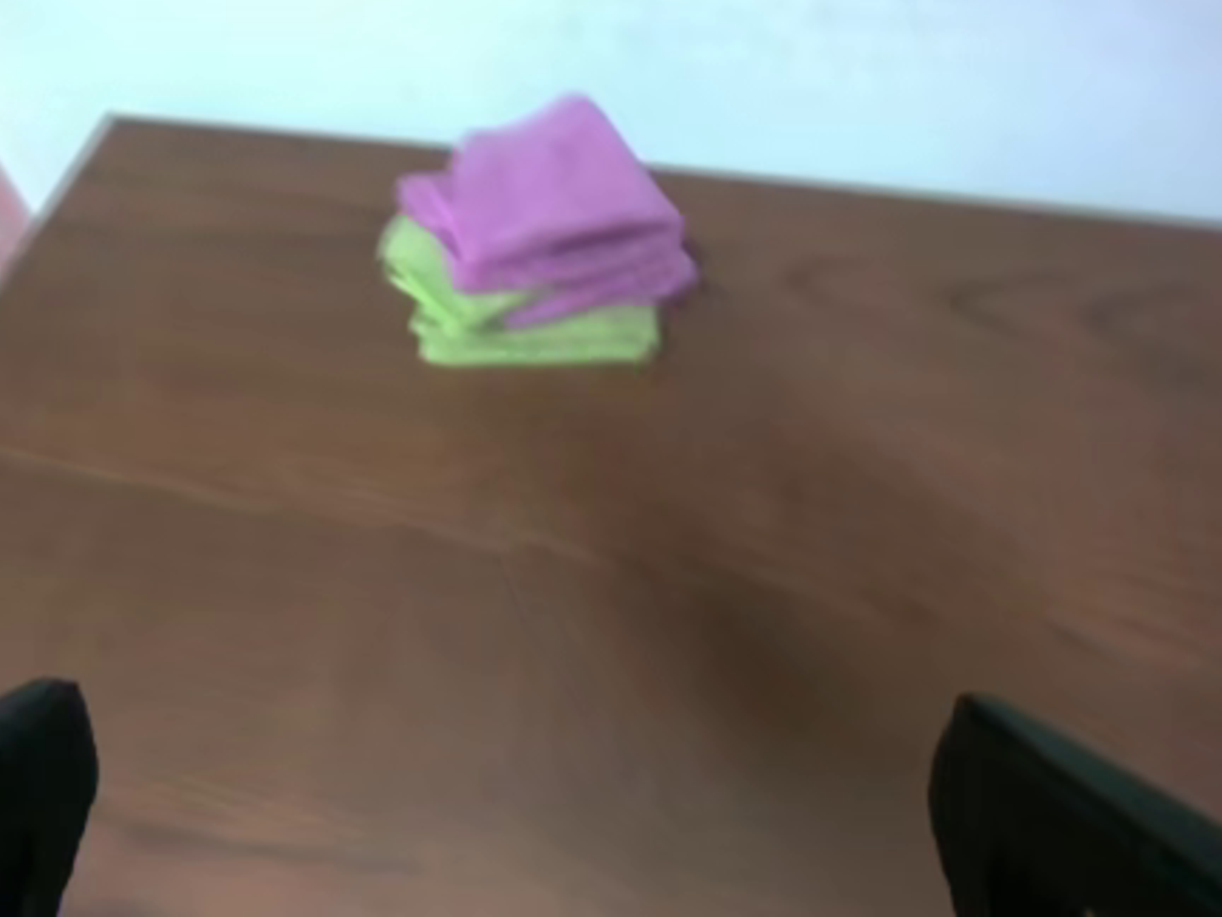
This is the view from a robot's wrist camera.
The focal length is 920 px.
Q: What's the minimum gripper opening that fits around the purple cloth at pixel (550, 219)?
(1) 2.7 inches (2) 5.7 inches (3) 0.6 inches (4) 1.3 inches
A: 2
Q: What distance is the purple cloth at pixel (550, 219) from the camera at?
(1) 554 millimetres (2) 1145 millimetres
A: 1
